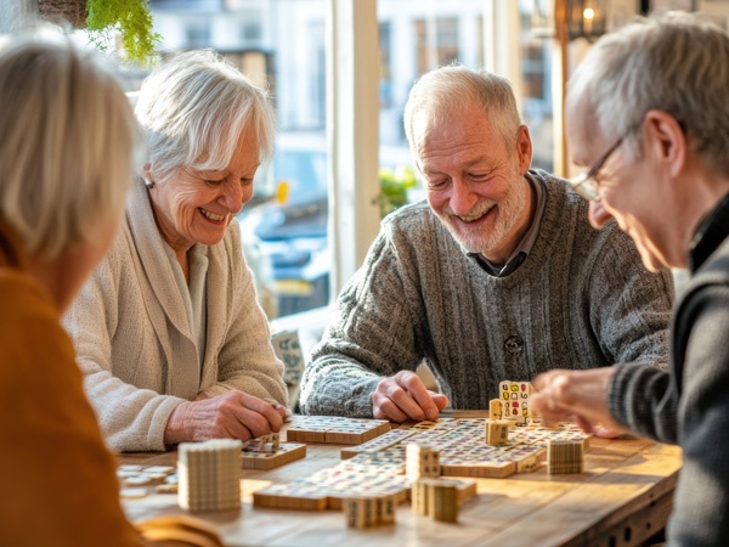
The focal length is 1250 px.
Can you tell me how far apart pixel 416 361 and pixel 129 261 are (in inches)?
35.5

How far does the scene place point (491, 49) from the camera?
21.4ft

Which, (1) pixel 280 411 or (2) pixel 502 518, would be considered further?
(1) pixel 280 411

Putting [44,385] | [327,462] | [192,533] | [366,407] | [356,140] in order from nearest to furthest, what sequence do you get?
[44,385] < [192,533] < [327,462] < [366,407] < [356,140]

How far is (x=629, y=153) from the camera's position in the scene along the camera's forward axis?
2.12m

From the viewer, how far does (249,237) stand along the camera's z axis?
5.16m

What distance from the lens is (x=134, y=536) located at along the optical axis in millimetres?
1706

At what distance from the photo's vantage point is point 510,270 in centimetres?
337

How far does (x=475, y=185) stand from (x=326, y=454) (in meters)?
0.94

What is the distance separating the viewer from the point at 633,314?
316 cm

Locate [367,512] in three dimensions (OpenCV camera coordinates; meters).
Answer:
(0.01, 0.40, 2.08)

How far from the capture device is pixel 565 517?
2.14 metres

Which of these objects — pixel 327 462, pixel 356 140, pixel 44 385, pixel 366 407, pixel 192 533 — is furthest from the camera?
pixel 356 140

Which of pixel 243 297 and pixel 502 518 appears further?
pixel 243 297

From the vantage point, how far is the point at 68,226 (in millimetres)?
1705

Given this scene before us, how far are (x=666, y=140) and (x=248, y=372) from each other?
1.49 m

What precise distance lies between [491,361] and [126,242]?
3.40 feet

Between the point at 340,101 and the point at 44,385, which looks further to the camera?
the point at 340,101

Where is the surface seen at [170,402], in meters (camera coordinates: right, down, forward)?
(-0.43, 0.29, 2.77)

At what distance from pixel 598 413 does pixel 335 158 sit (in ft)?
10.0

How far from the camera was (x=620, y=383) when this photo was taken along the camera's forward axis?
87.5 inches

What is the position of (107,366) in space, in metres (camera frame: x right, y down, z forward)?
(-0.59, 0.21, 2.90)

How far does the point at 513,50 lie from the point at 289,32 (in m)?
1.61
